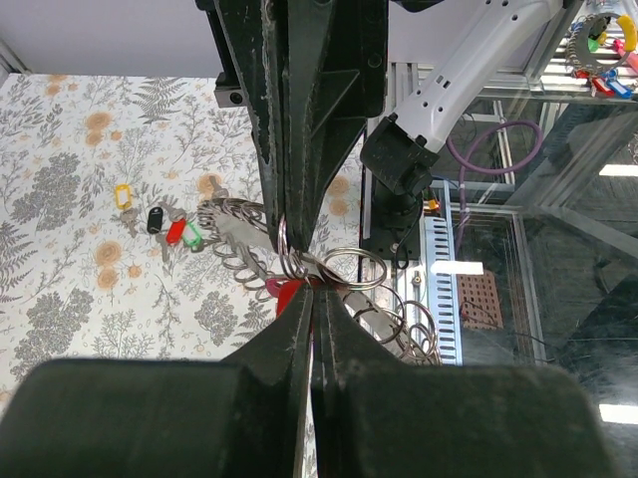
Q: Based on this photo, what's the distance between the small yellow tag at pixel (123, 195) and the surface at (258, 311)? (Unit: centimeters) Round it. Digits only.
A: 30
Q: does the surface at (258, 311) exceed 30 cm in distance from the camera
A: Yes
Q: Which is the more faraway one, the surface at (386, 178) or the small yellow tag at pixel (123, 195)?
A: small yellow tag at pixel (123, 195)
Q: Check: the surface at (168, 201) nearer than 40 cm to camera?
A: No
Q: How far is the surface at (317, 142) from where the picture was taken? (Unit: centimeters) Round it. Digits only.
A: 14
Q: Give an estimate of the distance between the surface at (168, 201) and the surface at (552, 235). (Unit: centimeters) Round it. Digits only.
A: 58
